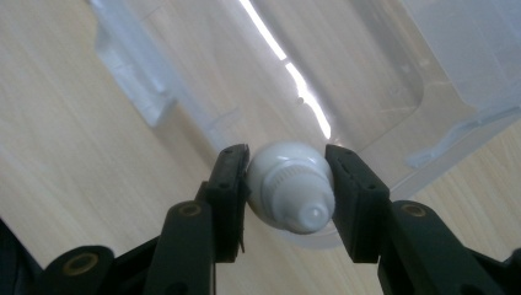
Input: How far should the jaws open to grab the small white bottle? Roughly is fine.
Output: 3 cm
